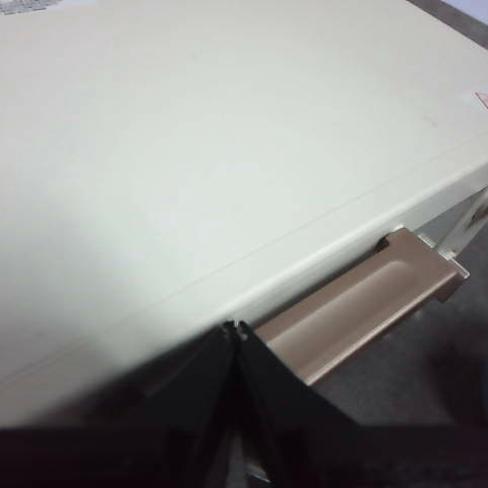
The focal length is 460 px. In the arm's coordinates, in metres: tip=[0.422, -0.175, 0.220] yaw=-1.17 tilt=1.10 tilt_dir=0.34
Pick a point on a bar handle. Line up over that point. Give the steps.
Bar handle: pixel (358, 310)
Going straight down, the gripper lands at: (236, 360)
Gap right in the image ≈ 0.044 m
Gap up in the image ≈ 0.028 m
Image right, in the arm's axes = (cos(yaw), sin(yaw)) = (cos(-1.17), sin(-1.17)) = (0.390, -0.921)
Image up, in the arm's axes = (-sin(yaw), cos(yaw)) = (0.921, 0.390)
Move = gap right × image right + gap up × image up = 0.044 × (0.390, -0.921) + 0.028 × (0.921, 0.390) = (0.043, -0.030) m
Target = tip + move = (0.422, -0.175) + (0.043, -0.030) = (0.465, -0.205) m
Distance to move = √(0.043² + (-0.030)²) = 0.052 m
Lined up before the move (within 0.02 m)? 0.052 ≥ 0.02, so no
